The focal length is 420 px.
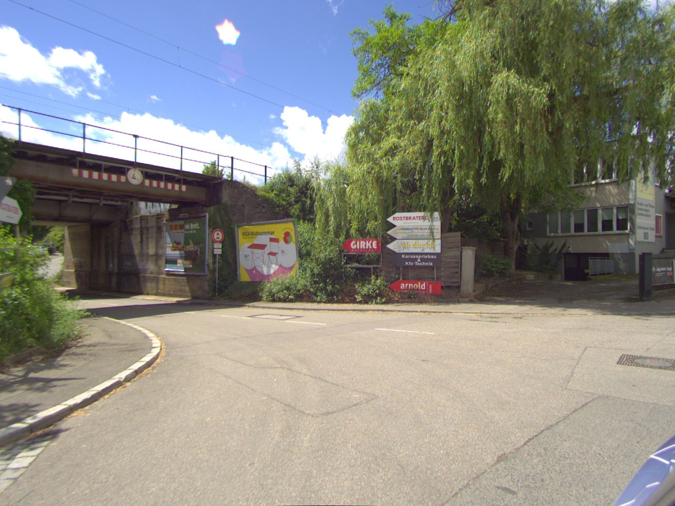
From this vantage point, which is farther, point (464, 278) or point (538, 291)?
point (538, 291)

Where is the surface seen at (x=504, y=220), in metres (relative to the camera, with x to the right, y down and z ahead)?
(9.69, -1.84, 24.59)

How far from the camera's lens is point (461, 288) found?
14.7m

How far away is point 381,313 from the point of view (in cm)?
1232

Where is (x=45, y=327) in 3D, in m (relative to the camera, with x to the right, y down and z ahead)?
(-5.13, 1.26, 7.25)

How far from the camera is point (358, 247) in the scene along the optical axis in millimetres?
15823

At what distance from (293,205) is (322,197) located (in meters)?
4.29

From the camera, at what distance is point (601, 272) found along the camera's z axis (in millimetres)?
24031

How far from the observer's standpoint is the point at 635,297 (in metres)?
13.5

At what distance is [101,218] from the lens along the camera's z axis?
84.7ft

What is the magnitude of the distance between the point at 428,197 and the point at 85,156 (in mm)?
12968

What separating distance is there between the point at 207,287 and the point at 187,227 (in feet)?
10.9

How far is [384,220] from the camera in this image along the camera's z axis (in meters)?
15.4

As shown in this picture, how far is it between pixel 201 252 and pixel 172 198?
3.15 meters

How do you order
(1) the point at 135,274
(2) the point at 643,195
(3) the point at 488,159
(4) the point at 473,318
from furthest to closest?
1. (2) the point at 643,195
2. (1) the point at 135,274
3. (3) the point at 488,159
4. (4) the point at 473,318

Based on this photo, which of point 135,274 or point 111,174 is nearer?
point 111,174

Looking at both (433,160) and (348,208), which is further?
(348,208)

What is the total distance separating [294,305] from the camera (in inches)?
602

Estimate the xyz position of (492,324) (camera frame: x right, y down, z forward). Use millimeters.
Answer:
(3570, 1572, 9753)

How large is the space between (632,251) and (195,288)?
2567 centimetres

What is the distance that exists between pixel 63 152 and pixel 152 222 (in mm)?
7766

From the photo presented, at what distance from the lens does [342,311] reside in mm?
13420

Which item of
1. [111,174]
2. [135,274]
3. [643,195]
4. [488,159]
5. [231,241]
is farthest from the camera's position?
[643,195]
